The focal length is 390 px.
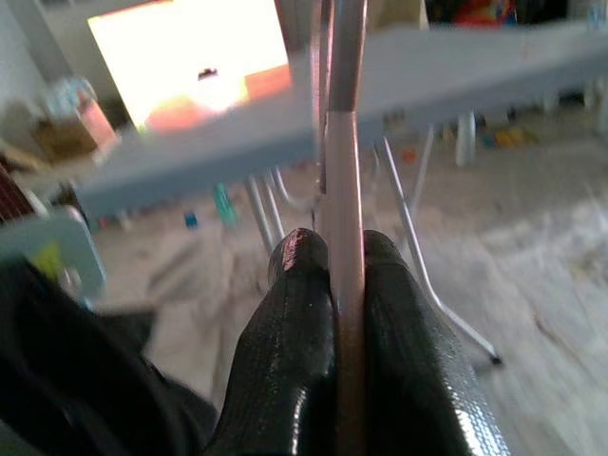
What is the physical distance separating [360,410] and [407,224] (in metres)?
0.96

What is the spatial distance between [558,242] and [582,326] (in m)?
0.35

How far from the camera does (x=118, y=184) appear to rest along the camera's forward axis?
45.3 centimetres

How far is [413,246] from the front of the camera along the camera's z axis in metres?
0.99

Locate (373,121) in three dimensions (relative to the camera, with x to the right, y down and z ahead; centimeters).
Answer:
(8.5, -12.3, 46.5)

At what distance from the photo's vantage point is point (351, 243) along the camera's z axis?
0.07m

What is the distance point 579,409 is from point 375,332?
3.350 feet

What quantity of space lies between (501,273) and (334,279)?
4.174 feet

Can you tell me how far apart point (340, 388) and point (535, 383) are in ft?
3.36

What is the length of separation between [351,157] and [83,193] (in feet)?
1.49

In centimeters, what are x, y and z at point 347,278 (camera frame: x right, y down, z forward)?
(0.8, 1.0, 6.9)

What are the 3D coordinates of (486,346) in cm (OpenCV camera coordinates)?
(43.8, 29.4, 91.7)

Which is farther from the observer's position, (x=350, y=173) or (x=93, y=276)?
(x=93, y=276)

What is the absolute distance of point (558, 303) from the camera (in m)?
1.04

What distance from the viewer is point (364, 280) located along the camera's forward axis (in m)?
0.07

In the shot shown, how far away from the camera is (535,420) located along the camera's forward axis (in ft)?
2.68

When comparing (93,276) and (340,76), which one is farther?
(93,276)

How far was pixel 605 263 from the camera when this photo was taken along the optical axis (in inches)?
44.11

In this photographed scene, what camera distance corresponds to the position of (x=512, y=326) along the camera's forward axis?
1007mm

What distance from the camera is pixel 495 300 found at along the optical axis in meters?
1.09
